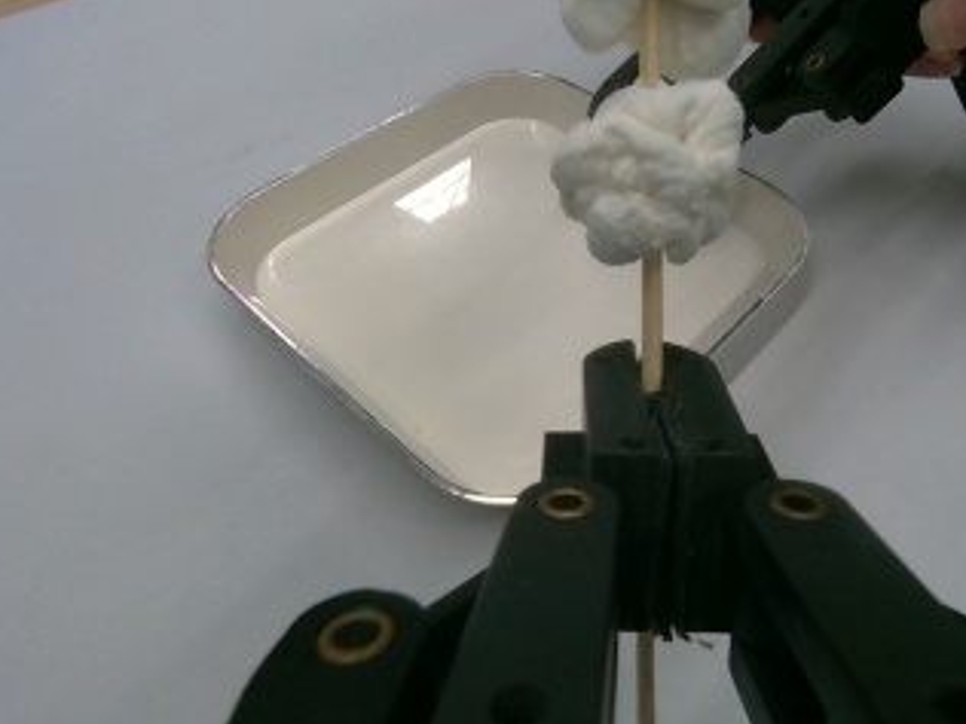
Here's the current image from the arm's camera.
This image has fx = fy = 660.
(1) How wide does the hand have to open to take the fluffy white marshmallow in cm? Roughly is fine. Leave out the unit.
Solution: 3
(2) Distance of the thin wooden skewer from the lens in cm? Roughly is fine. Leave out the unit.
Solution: 10
